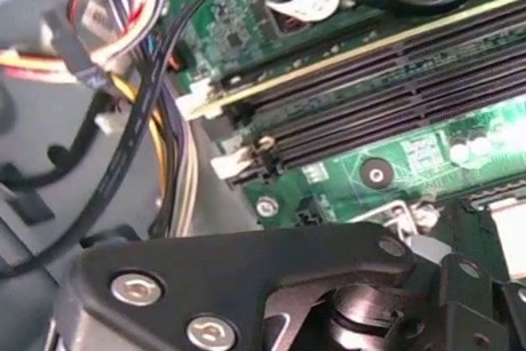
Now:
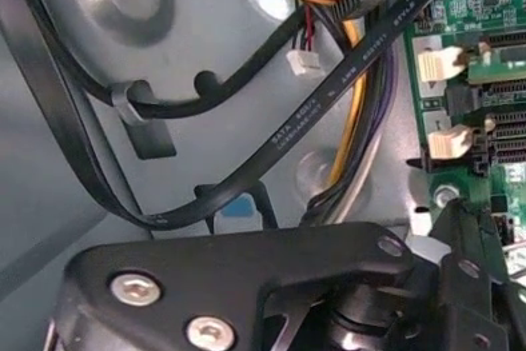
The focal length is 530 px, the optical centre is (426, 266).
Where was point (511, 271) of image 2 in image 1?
hidden
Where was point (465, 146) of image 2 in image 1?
[243, 162]
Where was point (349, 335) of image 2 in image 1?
moved
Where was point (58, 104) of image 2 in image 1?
out of view
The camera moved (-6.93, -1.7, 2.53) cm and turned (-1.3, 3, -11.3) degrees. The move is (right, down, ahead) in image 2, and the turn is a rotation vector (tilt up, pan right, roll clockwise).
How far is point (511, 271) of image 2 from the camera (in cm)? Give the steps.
Same point in image 1: hidden, so can't triangulate
Depth by eye ~ 17.3 cm
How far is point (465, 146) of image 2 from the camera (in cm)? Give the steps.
Same point in image 1: (243, 162)
Lens distortion: small
Corrected for the turn = (243, 162) rotated by (1.3, -3, 11.3) degrees = (236, 110)
Parallax in x = 236 - 465 = -229 px
Pixels from centre = 236 - 426 = -190 px
Depth = (focal length * move right - pixels from centre * move ahead) / parallax = (530 * (-6.93) - (-190) * 2.53) / (-229) = (-3672.9 - (-480.7)) / (-229) = -3192.2 / (-229) = 13.9 cm
